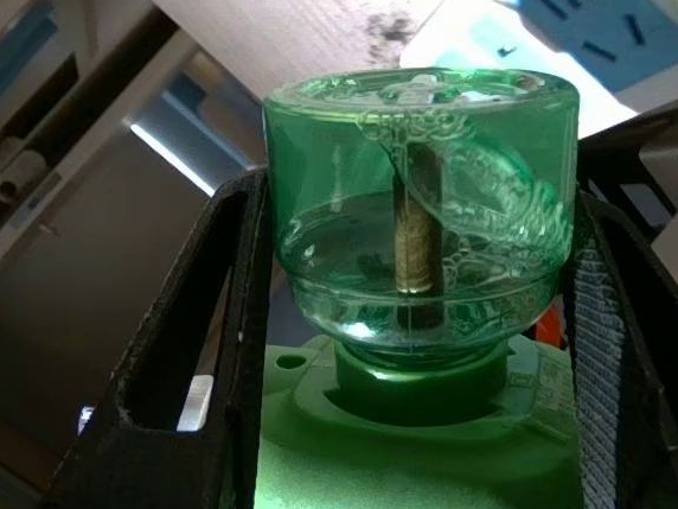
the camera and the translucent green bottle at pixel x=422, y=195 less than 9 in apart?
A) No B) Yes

B)

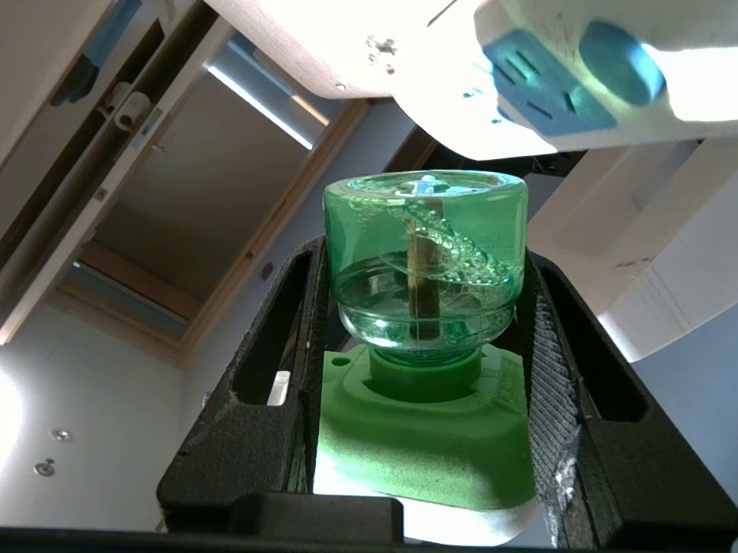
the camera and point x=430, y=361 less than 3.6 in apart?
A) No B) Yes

A)

